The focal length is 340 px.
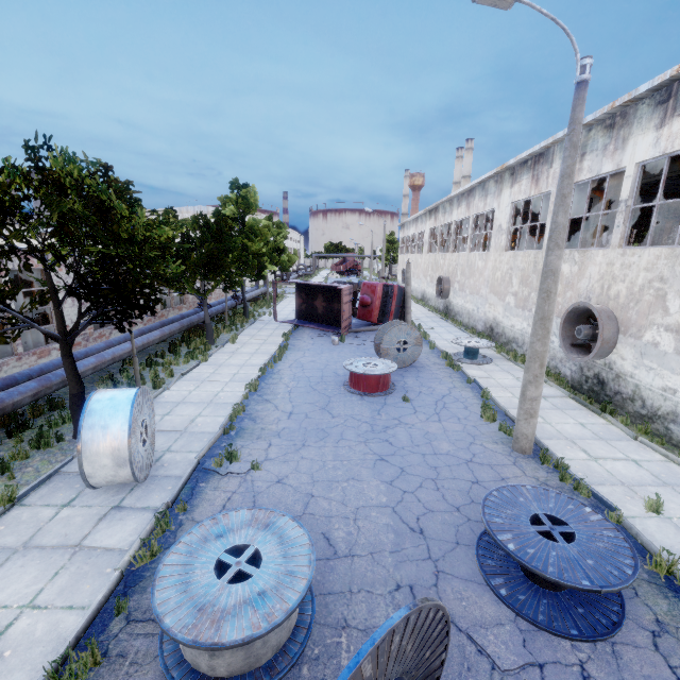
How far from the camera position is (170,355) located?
55.5ft

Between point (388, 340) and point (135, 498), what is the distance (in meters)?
10.8

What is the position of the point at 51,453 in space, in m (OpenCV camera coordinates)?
(-7.26, 2.85, 8.56)

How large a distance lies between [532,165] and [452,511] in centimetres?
1713

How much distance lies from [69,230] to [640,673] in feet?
38.5

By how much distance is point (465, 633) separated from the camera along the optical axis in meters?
4.63

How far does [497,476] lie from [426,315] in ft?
76.9

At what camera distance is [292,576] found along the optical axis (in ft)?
14.6

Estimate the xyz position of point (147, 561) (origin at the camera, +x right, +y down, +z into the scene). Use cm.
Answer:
(-314, 360, 553)

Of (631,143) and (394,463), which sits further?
(631,143)

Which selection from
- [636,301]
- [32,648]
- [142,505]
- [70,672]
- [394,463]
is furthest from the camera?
[636,301]

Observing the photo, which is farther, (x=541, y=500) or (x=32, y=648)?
(x=541, y=500)

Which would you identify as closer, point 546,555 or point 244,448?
point 546,555

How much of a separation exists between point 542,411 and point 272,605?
10658 mm

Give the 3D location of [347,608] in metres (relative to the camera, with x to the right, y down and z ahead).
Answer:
(0.12, 3.89, 4.93)

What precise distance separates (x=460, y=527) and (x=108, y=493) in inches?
284

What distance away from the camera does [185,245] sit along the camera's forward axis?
8.91 metres

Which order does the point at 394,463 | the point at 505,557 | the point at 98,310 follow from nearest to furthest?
the point at 505,557, the point at 394,463, the point at 98,310

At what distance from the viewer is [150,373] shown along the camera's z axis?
13.6 metres

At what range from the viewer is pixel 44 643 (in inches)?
174

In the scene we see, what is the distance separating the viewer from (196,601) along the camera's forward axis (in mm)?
4094

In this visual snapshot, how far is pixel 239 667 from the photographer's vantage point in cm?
404

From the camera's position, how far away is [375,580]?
5.36m
